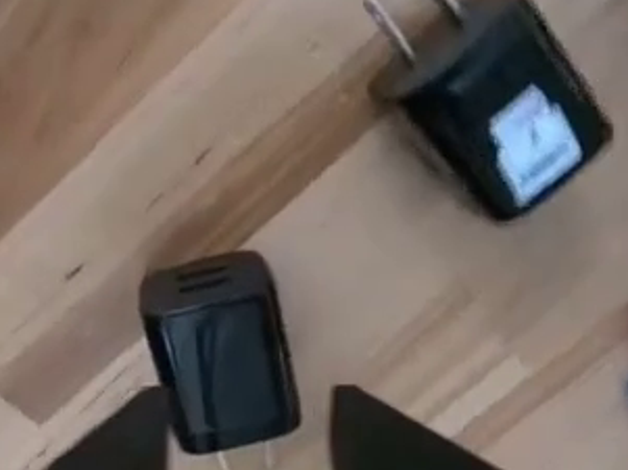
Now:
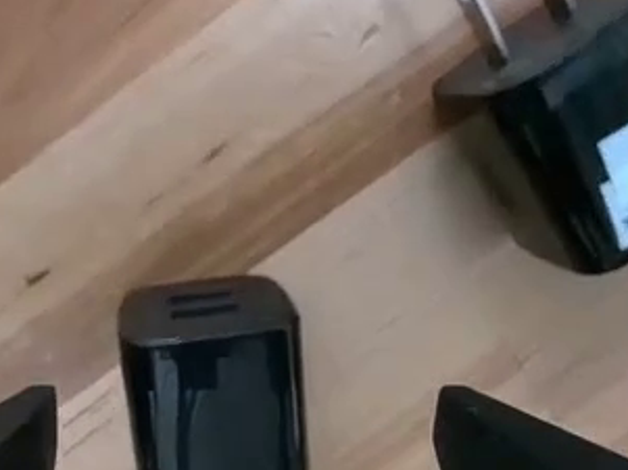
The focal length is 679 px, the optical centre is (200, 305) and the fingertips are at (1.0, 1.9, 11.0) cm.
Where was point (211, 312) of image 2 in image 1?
[210, 285]
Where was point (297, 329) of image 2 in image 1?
[275, 293]
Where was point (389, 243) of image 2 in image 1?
[351, 211]
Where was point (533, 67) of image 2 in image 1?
[432, 71]
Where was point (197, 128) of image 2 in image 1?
[184, 141]
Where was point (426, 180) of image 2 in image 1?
[374, 158]
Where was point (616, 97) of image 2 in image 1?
[501, 85]
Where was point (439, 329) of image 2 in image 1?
[401, 275]
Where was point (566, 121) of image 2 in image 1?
[464, 108]
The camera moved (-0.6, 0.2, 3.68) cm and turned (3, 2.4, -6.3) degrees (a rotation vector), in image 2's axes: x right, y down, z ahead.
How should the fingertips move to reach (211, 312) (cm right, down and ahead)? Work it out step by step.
Same point in image 1: (210, 285)
Lens distortion: small
With the camera's turn undone = (210, 285) rotated by (-3, -2.4, 6.3) degrees = (182, 320)
Shift in x = 182 − 211 = -29 px
Pixels from centre = 182 − 200 = -18 px
Depth = (focal length × move right − pixels from centre × move ahead) / shift = (679 × (-0.6) − (-18) × 3.68) / (-29) = (-407.4 − (-66.24)) / (-29) = -341.16 / (-29) = 11.8 cm
Right of the camera = (x − centre x) × depth / focal length = (211 − 200) × 11.8 / 679 = 0.2 cm
Down from the camera = (y − centre y) × depth / focal length = (312 − 305) × 11.8 / 679 = 0.1 cm
From the fingertips = (right, down, depth) − fingertips = (0.2, 0.1, 11.8) − (1.0, 1.9, 11.0) = (-0.8, -1.8, 0.8) cm
Would closing now pinch that exact spot? maybe
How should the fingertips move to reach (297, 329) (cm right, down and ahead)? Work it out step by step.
Same point in image 1: (275, 293)
Lens distortion: small
With the camera's turn undone = (275, 293) rotated by (-3, -2.4, 6.3) degrees = (245, 335)
Shift in x = 245 − 297 = -52 px
Pixels from centre = 245 − 200 = 45 px
Depth = (focal length × move right − pixels from centre × move ahead) / shift = (679 × (-0.6) − 45 × 3.68) / (-52) = (-407.4 − 165.6) / (-52) = -573 / (-52) = 11.0 cm
Right of the camera = (x − centre x) × depth / focal length = (297 − 200) × 11.0 / 679 = 1.6 cm
Down from the camera = (y − centre y) × depth / focal length = (329 − 305) × 11.0 / 679 = 0.4 cm
From the fingertips = (right, down, depth) − fingertips = (1.6, 0.4, 11.0) − (1.0, 1.9, 11.0) = (0.6, -1.5, 0.0) cm
Would closing now pinch that exact spot? maybe
